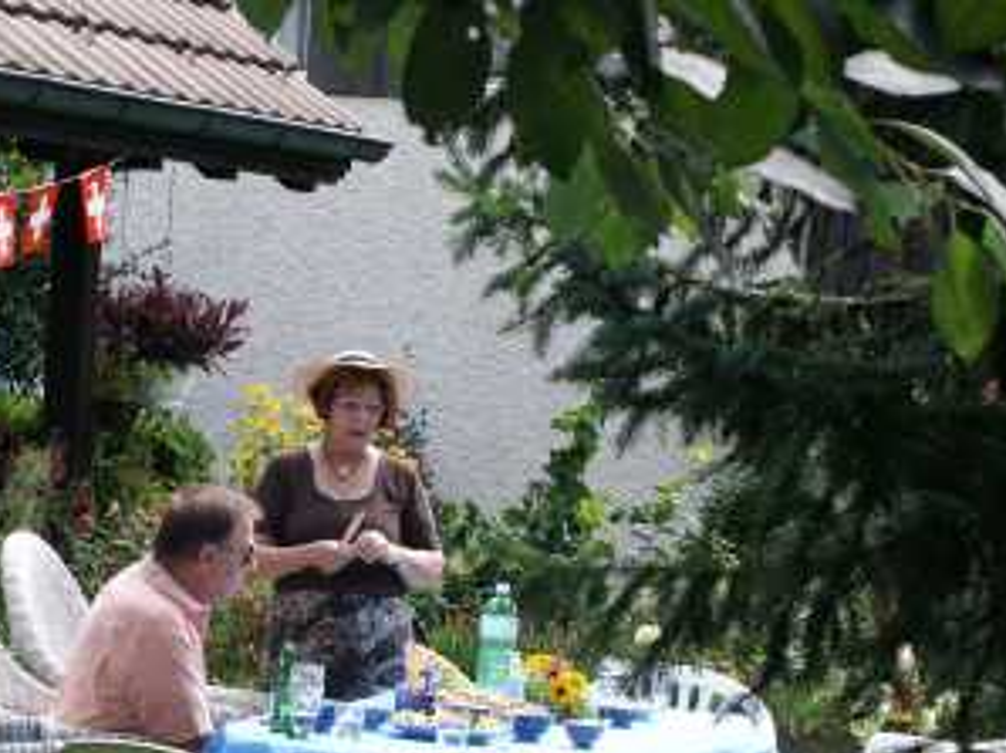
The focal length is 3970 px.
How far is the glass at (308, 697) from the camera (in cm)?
919.4
